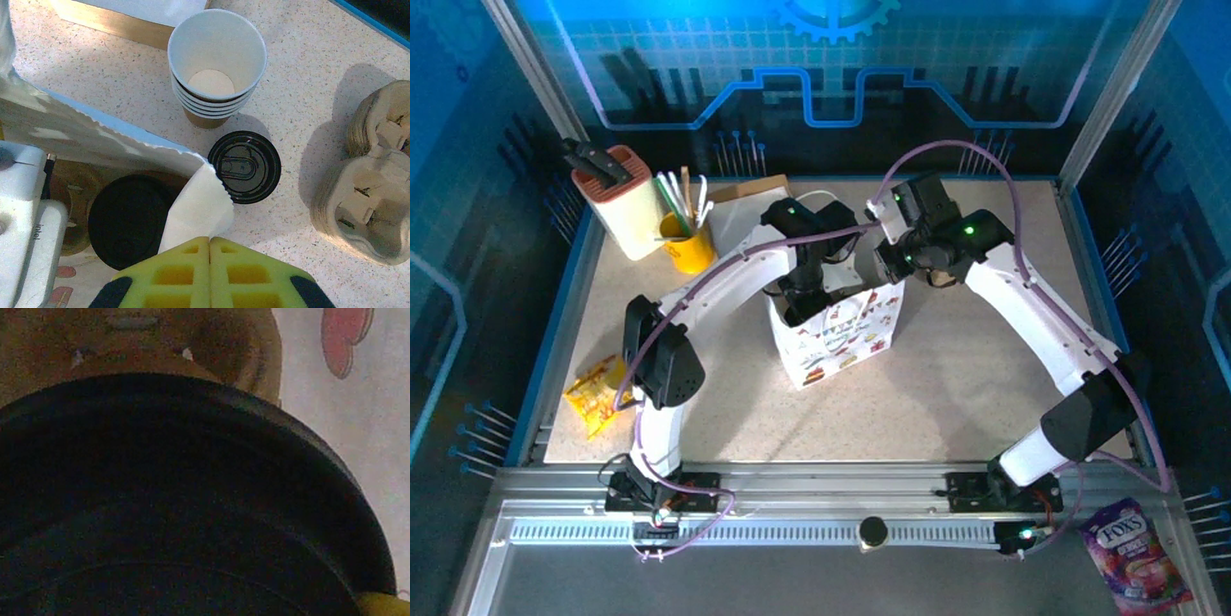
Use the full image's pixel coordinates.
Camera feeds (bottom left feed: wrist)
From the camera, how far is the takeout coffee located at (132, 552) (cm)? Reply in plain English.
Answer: The camera sees the takeout coffee located at (132, 552) at a depth of 6.8 cm.
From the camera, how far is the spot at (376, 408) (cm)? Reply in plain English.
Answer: The camera sees the spot at (376, 408) at a depth of 13.8 cm.
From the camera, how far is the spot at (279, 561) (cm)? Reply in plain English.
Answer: The camera sees the spot at (279, 561) at a depth of 7.3 cm.
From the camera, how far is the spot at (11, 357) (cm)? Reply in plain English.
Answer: The camera sees the spot at (11, 357) at a depth of 18.1 cm.
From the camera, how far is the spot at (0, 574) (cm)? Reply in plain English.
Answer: The camera sees the spot at (0, 574) at a depth of 6.7 cm.
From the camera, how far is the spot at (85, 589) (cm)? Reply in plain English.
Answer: The camera sees the spot at (85, 589) at a depth of 6.9 cm.
